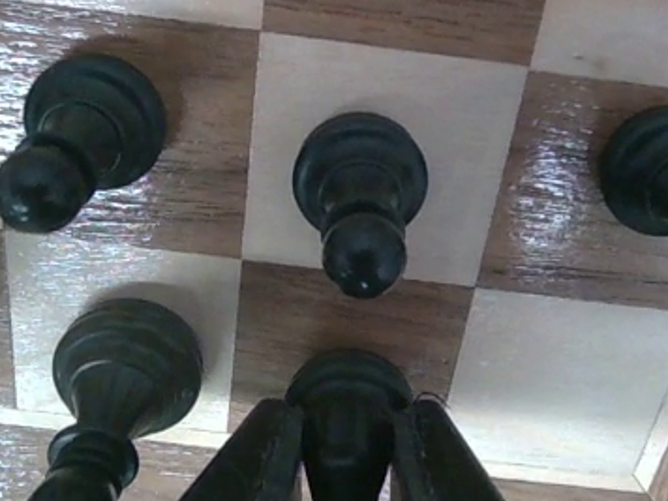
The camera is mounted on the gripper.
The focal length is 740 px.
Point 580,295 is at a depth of 0.097 m.
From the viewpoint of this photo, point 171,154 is 0.088 m away.
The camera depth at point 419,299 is 0.098 m.
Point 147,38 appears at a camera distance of 0.081 m.
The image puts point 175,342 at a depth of 0.098 m.
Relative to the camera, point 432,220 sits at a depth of 0.092 m.
